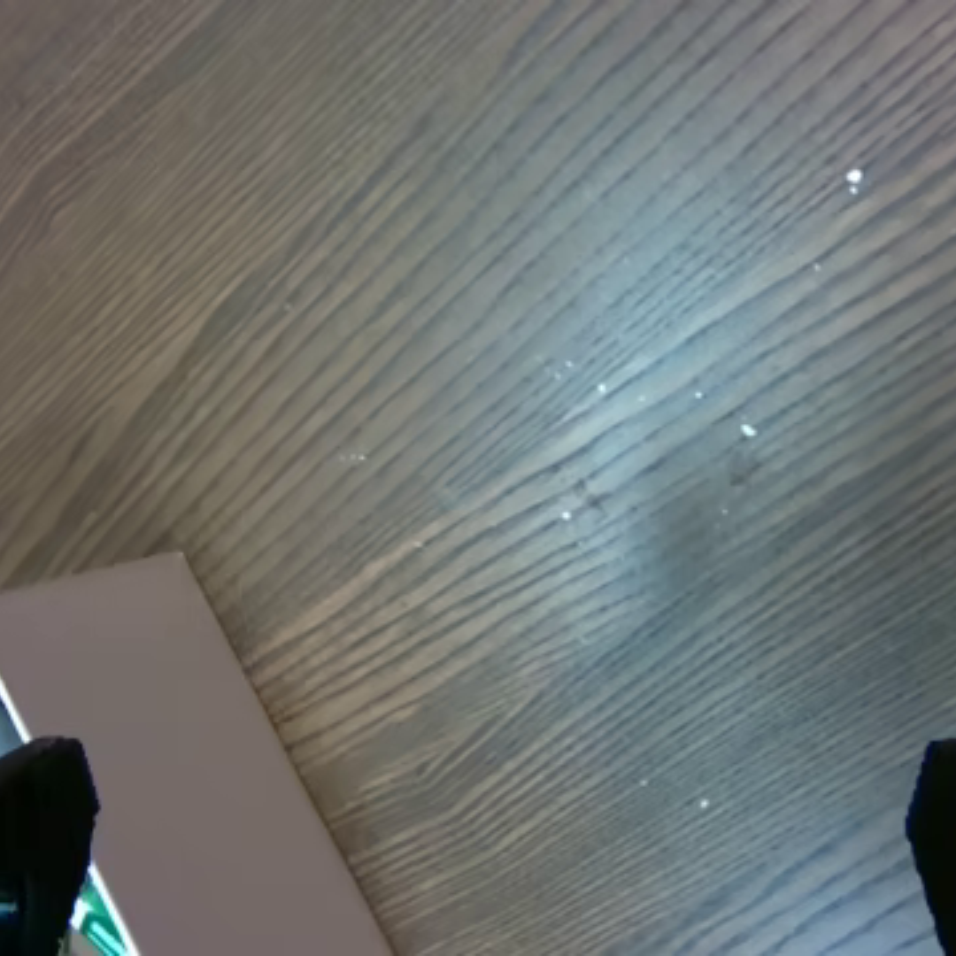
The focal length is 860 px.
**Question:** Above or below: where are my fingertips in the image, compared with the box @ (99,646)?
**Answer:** The fingertips appear below the box @ (99,646) in the image.

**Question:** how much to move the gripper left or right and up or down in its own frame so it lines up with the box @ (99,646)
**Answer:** To line the gripper up with the box @ (99,646) in its own frame, it should move 13.5 cm to the left and 10.5 cm down.

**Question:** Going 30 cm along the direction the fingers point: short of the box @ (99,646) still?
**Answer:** no

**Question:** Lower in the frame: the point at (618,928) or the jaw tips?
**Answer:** In the frame, the point at (618,928) appears lower than the jaw tips.

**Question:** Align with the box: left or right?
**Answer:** Relative to the gripper, the box is on the left.

